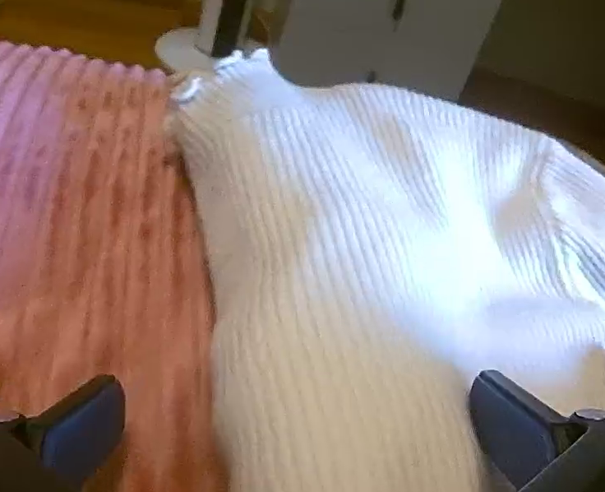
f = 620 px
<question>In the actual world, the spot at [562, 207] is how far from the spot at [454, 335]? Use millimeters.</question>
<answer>104 mm</answer>
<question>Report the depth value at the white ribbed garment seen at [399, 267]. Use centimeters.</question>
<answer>16.2 cm</answer>
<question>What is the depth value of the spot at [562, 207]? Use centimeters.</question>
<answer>22.8 cm</answer>
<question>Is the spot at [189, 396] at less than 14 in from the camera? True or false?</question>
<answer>True</answer>
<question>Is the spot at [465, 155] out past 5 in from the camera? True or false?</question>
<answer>True</answer>
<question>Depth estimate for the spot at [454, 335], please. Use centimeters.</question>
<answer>15.4 cm</answer>
